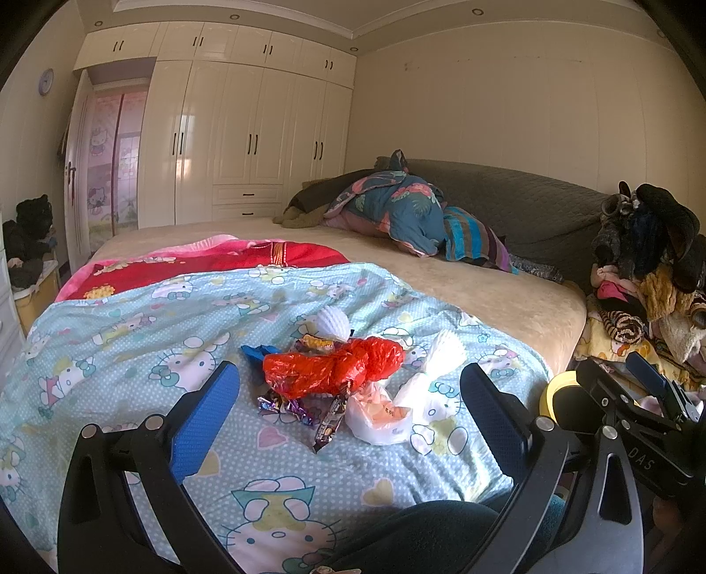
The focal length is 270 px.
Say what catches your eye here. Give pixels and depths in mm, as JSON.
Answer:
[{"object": "Hello Kitty quilt", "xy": [133, 336], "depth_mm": 334}, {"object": "beige bed", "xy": [486, 287], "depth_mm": 892}]

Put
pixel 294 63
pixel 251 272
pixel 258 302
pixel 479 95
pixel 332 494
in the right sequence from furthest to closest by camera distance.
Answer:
pixel 294 63 > pixel 479 95 > pixel 251 272 > pixel 258 302 > pixel 332 494

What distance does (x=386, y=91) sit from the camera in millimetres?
2397

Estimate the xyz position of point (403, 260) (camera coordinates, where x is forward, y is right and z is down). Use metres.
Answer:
(1.134, 0.225, -0.129)

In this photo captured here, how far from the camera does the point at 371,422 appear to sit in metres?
0.24

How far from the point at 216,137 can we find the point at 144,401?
2727 millimetres

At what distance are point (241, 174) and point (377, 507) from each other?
289.5 centimetres

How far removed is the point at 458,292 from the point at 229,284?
2.169 ft

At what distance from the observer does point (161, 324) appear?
15.29 inches

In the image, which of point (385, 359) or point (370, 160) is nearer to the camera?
point (385, 359)

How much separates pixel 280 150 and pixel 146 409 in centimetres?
293.9

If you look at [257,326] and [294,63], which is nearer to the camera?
[257,326]

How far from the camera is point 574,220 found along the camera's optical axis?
115.4 centimetres

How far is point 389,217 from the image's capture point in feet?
3.84

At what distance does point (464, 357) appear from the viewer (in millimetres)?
347

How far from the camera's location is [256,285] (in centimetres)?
59.7

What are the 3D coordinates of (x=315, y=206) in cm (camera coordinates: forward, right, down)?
(164.7, -22.6, -52.8)

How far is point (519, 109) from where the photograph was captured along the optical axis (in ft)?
4.66
